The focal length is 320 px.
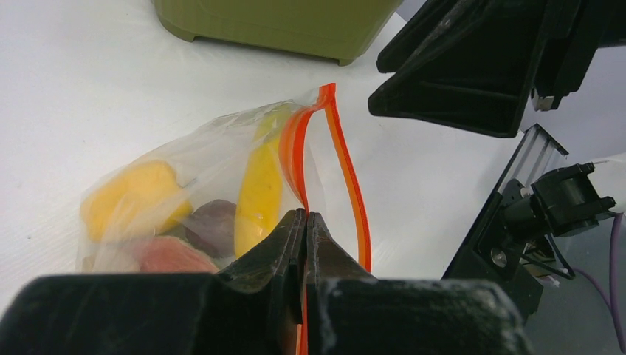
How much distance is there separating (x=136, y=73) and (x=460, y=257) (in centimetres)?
50.3

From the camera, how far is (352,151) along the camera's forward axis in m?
0.48

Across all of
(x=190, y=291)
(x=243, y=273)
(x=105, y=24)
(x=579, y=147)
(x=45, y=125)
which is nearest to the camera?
(x=190, y=291)

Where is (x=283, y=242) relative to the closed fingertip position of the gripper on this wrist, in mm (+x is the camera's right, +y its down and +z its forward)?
(-6, 3, -46)

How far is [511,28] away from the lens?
0.460ft

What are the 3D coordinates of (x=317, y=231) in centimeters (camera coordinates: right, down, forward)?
(0.0, 1.8, 11.5)

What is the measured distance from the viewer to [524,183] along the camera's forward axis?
58.4 cm

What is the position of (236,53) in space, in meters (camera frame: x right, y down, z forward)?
(-0.122, -0.192, 0.481)

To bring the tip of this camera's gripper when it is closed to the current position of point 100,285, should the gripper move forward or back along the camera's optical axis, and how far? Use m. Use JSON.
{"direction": "back", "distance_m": 0.116}

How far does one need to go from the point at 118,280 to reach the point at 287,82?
487 mm

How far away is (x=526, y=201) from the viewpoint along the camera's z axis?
0.48 m

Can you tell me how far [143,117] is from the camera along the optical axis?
38.2 centimetres

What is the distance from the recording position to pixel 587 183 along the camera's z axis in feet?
1.31

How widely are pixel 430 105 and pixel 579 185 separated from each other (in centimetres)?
35.6

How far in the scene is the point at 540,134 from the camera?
0.68 metres

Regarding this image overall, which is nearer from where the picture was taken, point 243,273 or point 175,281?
point 175,281

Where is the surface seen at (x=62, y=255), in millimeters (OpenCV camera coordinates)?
(-236, 68, 293)

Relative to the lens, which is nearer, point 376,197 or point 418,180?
point 376,197

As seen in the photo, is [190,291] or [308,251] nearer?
[190,291]

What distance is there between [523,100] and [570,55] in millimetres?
25

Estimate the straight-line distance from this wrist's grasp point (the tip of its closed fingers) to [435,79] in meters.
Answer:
0.10

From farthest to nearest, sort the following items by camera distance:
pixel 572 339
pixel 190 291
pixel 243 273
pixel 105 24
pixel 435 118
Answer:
1. pixel 572 339
2. pixel 105 24
3. pixel 435 118
4. pixel 243 273
5. pixel 190 291

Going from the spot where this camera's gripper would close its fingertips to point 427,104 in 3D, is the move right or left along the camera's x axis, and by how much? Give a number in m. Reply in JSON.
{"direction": "right", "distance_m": 0.067}

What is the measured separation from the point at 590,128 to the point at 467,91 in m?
0.68

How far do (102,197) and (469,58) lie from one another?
1.084ft

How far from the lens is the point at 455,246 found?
466 mm

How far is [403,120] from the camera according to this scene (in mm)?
551
